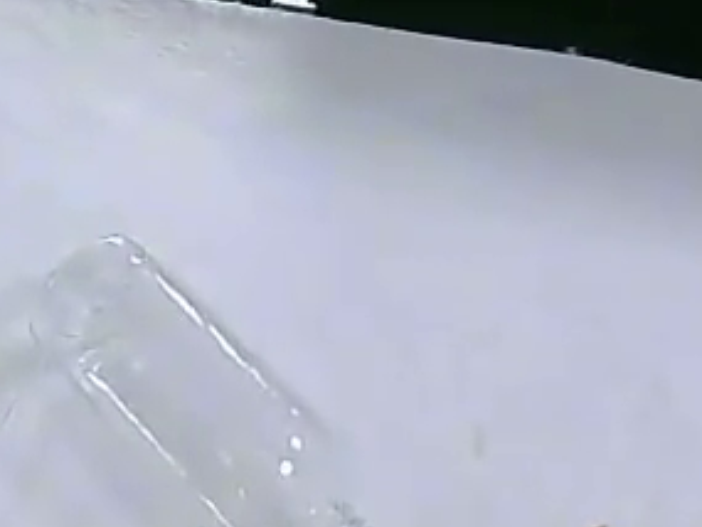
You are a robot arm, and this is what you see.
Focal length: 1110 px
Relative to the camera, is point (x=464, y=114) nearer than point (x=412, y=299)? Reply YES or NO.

NO

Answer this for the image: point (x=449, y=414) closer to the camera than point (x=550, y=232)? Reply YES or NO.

YES

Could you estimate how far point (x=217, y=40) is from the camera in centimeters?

roughly 43.2 centimetres

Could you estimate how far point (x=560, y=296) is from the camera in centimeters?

roughly 35.5 centimetres

